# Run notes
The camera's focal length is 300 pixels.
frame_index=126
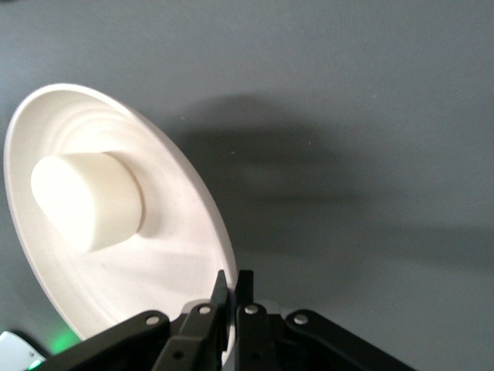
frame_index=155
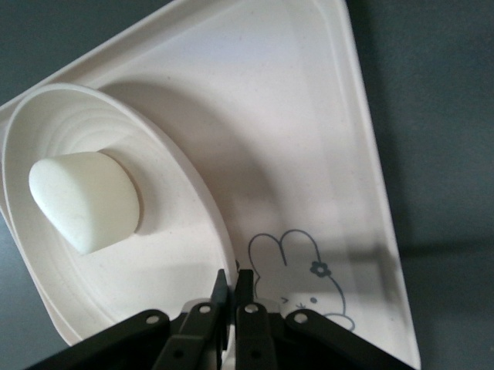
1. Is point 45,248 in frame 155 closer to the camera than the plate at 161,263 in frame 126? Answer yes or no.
No.
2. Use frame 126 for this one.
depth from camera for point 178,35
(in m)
0.221 m.
